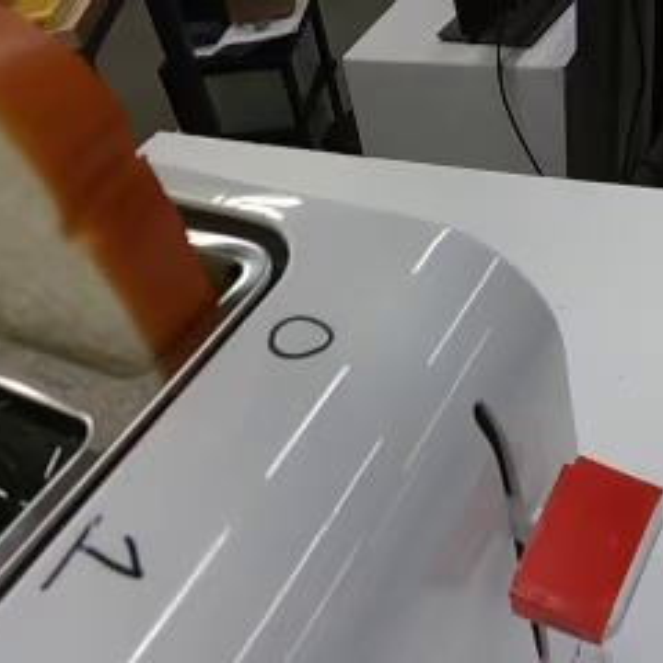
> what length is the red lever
Maybe 0.034 m.
